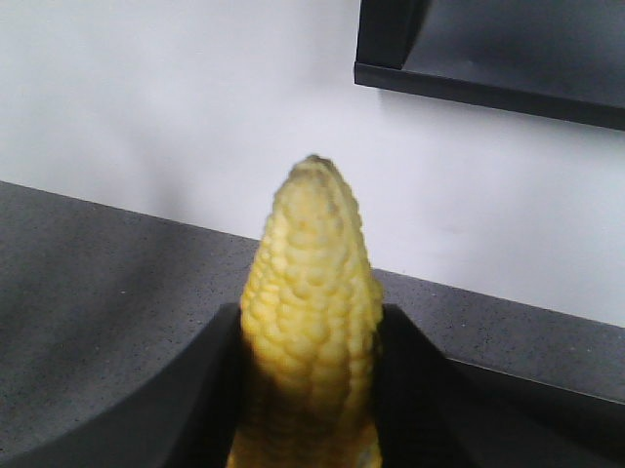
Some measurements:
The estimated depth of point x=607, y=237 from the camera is 50.6 centimetres.
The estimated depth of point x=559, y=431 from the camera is 50.0 centimetres.
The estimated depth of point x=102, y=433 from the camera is 6.6 centimetres.
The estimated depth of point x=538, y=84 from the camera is 34.9 centimetres.
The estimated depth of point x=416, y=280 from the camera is 63.9 centimetres.
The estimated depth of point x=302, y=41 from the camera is 44.6 centimetres.
